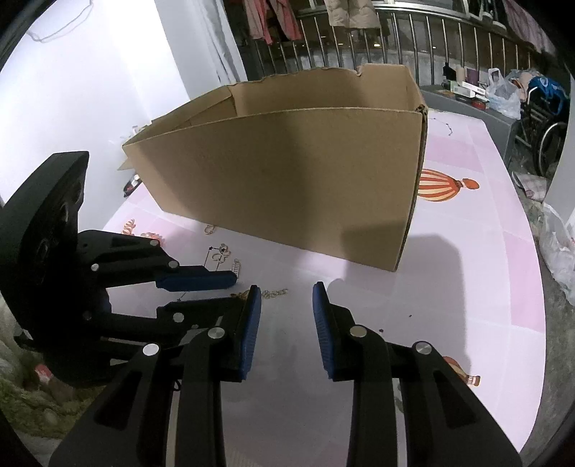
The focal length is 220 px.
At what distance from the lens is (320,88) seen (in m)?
0.257

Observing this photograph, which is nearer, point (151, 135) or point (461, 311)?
point (461, 311)

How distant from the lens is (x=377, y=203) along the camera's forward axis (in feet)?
0.355

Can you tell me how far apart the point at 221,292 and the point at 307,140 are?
0.128 meters

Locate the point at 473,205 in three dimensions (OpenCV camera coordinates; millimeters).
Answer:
(191, -32, 162)

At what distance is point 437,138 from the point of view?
255 mm

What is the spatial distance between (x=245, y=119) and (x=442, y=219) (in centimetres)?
17.9

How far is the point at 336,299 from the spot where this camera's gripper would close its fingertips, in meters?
0.037

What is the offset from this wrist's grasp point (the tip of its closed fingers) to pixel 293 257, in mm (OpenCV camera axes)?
(6, -21, 45)

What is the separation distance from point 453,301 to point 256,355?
5.46 inches

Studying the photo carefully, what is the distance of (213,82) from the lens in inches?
43.90

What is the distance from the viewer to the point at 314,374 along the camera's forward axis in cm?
11.2

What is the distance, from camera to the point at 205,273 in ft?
0.491

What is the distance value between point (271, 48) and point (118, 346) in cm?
267.7

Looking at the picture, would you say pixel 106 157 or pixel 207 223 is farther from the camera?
pixel 106 157

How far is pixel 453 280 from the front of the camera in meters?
0.124

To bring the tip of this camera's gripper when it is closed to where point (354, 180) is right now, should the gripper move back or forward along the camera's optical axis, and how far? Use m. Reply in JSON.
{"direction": "back", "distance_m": 0.025}

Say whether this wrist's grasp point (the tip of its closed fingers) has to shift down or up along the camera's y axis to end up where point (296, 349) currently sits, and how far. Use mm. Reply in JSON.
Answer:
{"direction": "down", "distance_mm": 33}

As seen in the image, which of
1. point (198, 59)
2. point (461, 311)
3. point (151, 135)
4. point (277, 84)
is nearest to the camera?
point (461, 311)

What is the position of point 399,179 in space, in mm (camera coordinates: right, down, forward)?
(54, -27, 91)

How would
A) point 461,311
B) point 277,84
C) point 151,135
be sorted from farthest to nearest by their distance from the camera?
1. point 277,84
2. point 151,135
3. point 461,311

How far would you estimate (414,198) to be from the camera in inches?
3.73

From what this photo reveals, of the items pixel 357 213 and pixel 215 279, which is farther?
pixel 215 279

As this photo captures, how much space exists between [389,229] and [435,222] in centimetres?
8.7

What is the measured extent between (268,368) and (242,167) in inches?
5.04

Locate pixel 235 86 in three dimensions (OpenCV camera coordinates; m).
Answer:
(-0.083, -0.259, 0.308)

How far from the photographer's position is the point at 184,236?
22.9cm
